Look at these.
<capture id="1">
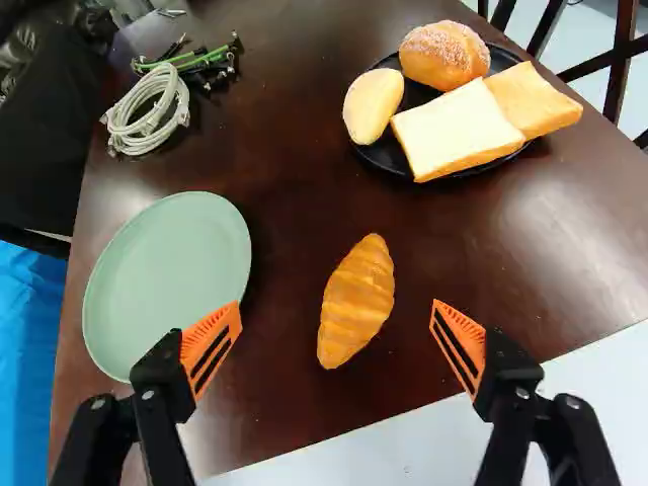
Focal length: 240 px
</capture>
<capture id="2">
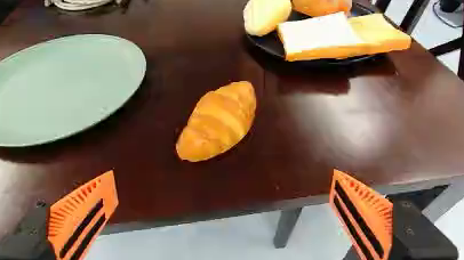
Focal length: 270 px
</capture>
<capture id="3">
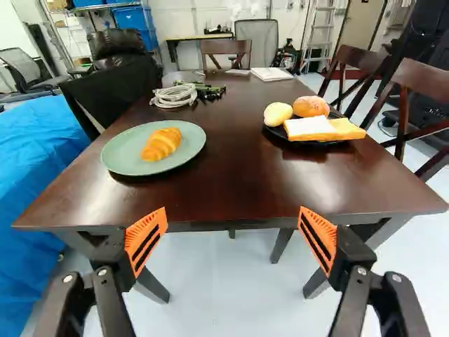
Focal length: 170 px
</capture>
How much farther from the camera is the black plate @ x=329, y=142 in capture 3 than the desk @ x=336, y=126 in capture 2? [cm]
7.8 centimetres

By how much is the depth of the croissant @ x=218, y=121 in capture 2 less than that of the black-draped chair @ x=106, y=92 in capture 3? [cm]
30.3 centimetres

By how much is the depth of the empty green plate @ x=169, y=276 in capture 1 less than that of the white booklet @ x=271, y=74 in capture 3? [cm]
62.8 centimetres

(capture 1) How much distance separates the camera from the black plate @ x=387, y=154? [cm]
32.0 centimetres

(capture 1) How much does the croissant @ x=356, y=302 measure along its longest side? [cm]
12.8 centimetres

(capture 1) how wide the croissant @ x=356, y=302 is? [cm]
6.7 centimetres

